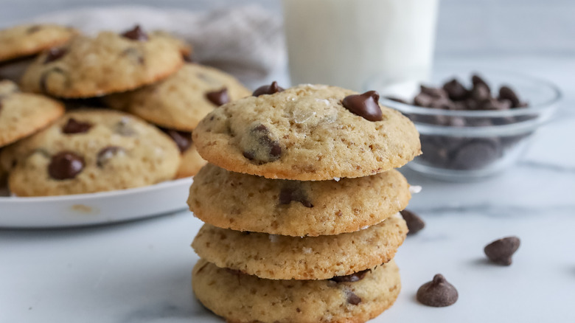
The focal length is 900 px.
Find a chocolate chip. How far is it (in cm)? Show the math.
Position in the image: (351, 276)
Endpoints: (329, 279), (371, 271)
Apparent size = √((371 - 329)² + (279 - 271)²) = 43 px
Physical size ≈ 1.2 cm
Depth = focal length · physical size / apparent size = 900 · 1.2 / 43 = 25.1 cm
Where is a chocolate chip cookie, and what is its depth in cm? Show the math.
Position in the image: (308, 136)
Endpoints: (193, 136), (416, 136)
Apparent size = 416 - 193 = 223 px
Physical size ≈ 6.3 cm
Depth = focal length · physical size / apparent size = 900 · 6.3 / 223 = 25.4 cm
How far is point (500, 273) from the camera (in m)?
0.291
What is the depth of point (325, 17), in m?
0.421
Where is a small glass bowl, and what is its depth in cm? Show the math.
Position in the image: (477, 127)
Endpoints: (421, 135), (555, 110)
Apparent size = √((555 - 421)² + (135 - 110)²) = 136 px
Physical size ≈ 5.5 cm
Depth = focal length · physical size / apparent size = 900 · 5.5 / 136 = 36.4 cm
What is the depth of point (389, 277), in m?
0.271
